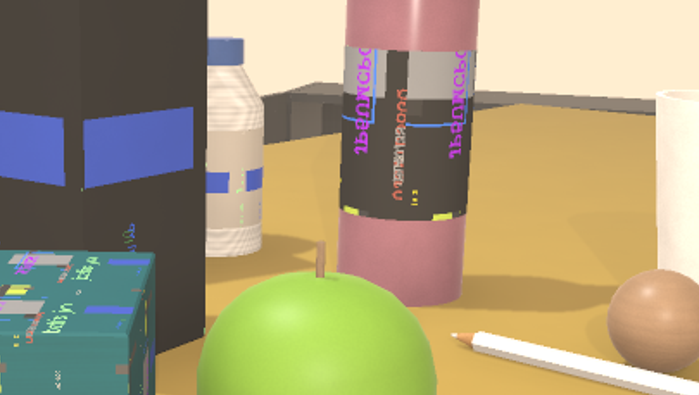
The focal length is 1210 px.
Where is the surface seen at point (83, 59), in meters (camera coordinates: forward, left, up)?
(0.413, 0.091, 0.047)

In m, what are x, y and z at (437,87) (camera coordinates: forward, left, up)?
(0.536, -0.038, 0.048)

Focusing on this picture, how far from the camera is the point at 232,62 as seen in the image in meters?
0.631

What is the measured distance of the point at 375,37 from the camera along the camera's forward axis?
0.535m

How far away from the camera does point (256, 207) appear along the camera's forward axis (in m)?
0.645

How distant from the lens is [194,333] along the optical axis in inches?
19.17

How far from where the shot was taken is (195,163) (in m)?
0.475

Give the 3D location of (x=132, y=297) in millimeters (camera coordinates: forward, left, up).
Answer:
(326, 59, -27)

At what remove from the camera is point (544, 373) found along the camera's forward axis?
466 millimetres

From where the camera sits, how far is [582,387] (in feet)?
1.482

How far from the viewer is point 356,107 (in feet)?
1.796

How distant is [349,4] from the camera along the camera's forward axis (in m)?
0.549
